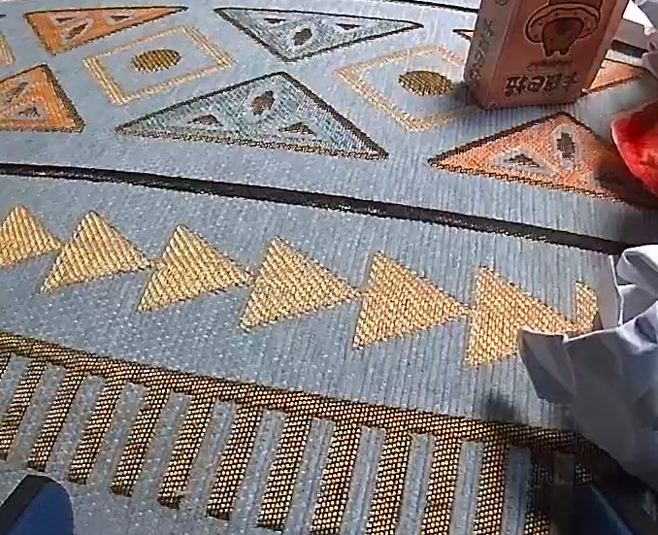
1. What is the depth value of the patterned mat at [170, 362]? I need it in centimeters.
Depth: 13 centimeters.
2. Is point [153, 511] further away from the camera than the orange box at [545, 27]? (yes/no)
No
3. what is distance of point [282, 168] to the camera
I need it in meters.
About 0.17 meters.
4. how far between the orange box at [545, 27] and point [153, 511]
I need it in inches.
Roughly 7 inches in a straight line.
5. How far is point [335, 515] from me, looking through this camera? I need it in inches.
4 inches from the camera.
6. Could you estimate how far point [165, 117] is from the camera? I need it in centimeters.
Approximately 19 centimeters.
